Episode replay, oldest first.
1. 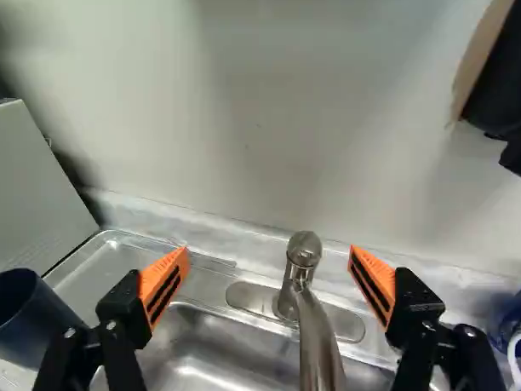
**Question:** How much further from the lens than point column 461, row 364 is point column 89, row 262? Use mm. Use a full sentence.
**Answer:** Relative to point column 461, row 364, point column 89, row 262 is further back by 376 millimetres.

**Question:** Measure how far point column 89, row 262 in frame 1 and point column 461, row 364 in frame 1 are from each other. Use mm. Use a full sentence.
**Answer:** The estimated distance from point column 461, row 364 in frame 1 to point column 89, row 262 in frame 1 is 620 millimetres.

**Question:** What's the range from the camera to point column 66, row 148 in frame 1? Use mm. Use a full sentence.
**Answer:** Relative to the camera, point column 66, row 148 in frame 1 sits at a depth of 470 millimetres.

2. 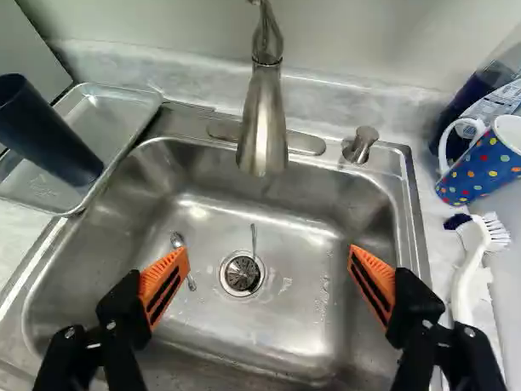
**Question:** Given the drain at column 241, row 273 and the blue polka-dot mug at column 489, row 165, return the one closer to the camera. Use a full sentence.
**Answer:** Depth-wise, of the drain at column 241, row 273 and the blue polka-dot mug at column 489, row 165, the nearer is the blue polka-dot mug.

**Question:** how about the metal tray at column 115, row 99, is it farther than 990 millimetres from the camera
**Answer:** no

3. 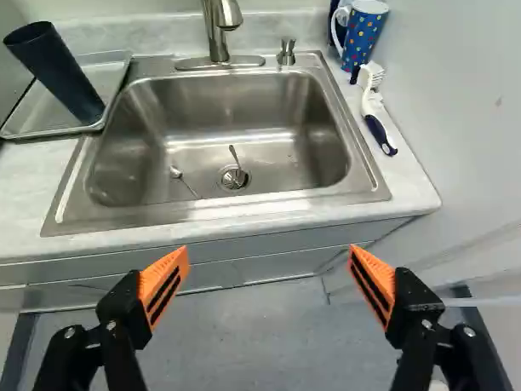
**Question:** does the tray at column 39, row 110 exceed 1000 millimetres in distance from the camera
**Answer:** no

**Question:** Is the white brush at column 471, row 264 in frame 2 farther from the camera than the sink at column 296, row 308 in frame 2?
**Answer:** no

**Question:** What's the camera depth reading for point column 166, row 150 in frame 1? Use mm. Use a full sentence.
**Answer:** Point column 166, row 150 in frame 1 appears at a camera distance of 389 millimetres.

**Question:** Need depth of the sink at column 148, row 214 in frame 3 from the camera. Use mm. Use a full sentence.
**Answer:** The sink at column 148, row 214 in frame 3 has a depth from the camera of 366 millimetres.

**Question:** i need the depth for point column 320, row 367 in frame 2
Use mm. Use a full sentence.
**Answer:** The estimated depth of point column 320, row 367 in frame 2 from the camera is 392 millimetres.

